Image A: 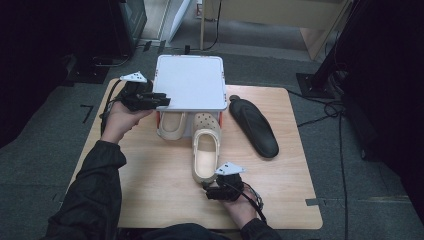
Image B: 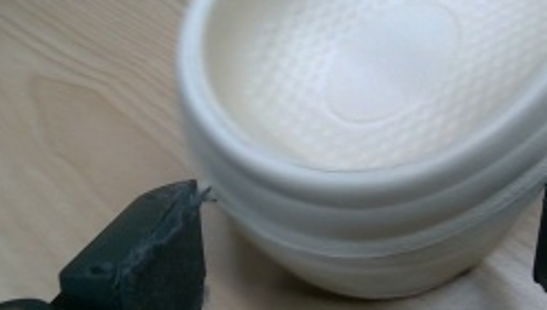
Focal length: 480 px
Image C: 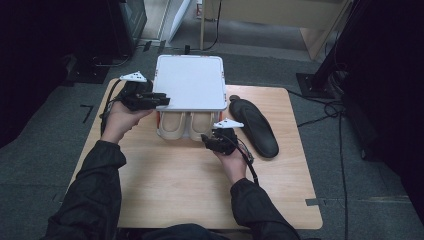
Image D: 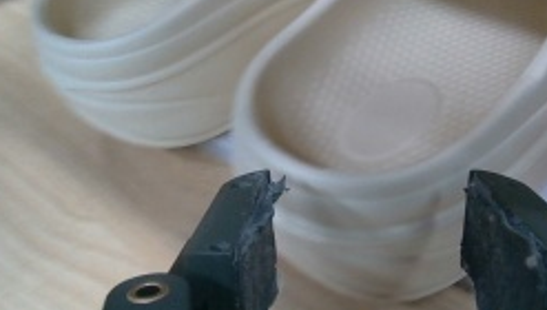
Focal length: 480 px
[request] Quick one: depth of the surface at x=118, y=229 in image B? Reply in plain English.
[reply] It's roughly 3.1 inches from the lens.
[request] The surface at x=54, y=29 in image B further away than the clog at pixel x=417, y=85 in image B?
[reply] Yes
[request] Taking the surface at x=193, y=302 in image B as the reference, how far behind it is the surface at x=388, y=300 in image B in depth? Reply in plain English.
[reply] Something like 1.0 inches.
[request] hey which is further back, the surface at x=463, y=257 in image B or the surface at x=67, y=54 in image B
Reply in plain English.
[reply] The surface at x=67, y=54 in image B, it's more distant.
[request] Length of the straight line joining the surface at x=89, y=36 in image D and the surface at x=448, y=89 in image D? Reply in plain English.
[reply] It comes to 5.4 inches.
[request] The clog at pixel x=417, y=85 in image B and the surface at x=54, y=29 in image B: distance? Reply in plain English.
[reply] Approximately 5.3 inches.
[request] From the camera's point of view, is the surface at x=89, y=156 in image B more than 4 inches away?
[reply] Yes
